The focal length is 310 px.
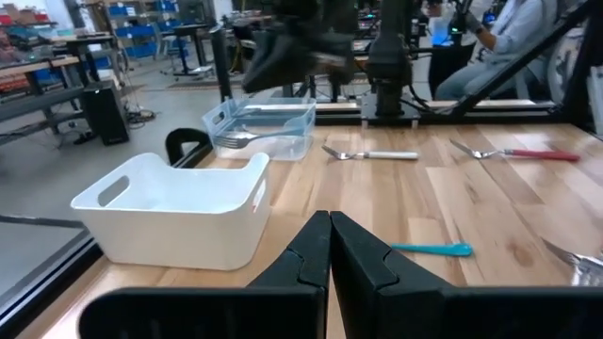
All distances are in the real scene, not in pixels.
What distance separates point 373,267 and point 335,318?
0.233 metres

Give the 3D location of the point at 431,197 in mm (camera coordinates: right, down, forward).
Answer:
(179, 35, 425)

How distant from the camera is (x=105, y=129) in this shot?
3206 millimetres

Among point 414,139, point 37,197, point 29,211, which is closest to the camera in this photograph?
point 414,139

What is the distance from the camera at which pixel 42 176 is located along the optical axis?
261.5cm

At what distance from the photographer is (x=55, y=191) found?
235.9 cm

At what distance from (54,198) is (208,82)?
11.735 feet

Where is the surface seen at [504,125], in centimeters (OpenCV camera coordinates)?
(42.2, -9.8, 63.6)

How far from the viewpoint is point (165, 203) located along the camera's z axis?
44.7 cm

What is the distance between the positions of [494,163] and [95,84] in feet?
12.560

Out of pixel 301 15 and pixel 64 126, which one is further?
pixel 64 126

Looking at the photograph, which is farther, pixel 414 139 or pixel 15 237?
pixel 15 237

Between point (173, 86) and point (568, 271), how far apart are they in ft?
18.939

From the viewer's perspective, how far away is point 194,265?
32.9 centimetres

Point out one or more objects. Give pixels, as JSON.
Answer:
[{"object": "clear bin", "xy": [264, 127]}, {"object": "seated person", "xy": [509, 38]}]

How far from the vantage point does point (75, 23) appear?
3.987 m

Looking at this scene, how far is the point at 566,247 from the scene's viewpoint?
1.064 ft

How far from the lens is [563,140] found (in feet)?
1.811
